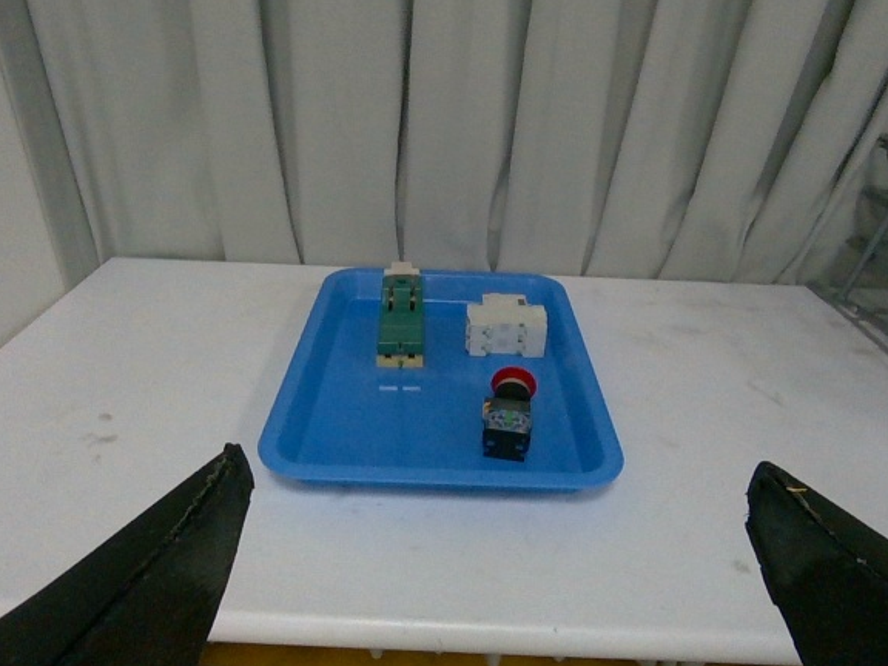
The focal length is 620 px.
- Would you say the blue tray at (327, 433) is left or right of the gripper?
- With the gripper as reference, the blue tray at (327, 433) sits to the left.
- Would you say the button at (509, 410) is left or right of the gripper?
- With the gripper as reference, the button at (509, 410) sits to the right.
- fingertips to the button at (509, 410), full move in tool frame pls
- Measured from the fingertips in the end effector's frame, the button at (509, 410) lies 0.050 metres right, 0.226 metres down and 0.303 metres forward.
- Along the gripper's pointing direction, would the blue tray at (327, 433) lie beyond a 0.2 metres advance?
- yep
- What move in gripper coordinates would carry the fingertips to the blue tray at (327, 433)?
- The fingertips will meet the blue tray at (327, 433) after a gripper-frame move of 0.095 metres left, 0.256 metres down and 0.312 metres forward.
